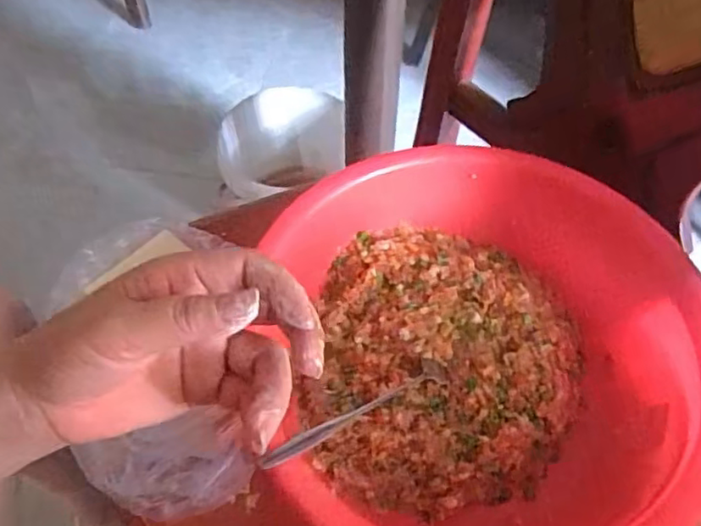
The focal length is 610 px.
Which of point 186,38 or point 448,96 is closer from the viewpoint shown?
point 448,96

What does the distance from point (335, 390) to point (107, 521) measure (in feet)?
1.73

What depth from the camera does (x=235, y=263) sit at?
27.7 centimetres

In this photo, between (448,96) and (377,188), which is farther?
(448,96)

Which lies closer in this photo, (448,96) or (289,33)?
(448,96)

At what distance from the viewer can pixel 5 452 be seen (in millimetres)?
294

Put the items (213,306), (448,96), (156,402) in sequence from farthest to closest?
(448,96)
(156,402)
(213,306)

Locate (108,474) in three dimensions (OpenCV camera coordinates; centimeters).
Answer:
(-16.3, 14.4, 42.4)

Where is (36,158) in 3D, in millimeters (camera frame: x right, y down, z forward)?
(-668, -222, 1366)

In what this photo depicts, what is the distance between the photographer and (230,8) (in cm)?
161.2

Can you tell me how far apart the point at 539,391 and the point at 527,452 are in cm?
4.5

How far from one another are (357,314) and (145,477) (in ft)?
0.61

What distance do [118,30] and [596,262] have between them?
151.8cm

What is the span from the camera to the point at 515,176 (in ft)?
1.60

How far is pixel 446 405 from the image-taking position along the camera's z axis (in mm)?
436

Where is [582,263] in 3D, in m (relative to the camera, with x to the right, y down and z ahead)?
(0.192, 0.001, 0.496)

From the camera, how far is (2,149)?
138.8cm

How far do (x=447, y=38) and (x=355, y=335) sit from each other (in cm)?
30.4

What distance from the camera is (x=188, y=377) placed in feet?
0.97

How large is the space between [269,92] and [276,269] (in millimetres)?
847

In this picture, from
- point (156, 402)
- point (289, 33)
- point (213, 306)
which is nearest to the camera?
point (213, 306)

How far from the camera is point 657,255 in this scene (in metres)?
0.45

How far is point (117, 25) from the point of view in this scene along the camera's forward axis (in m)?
1.64
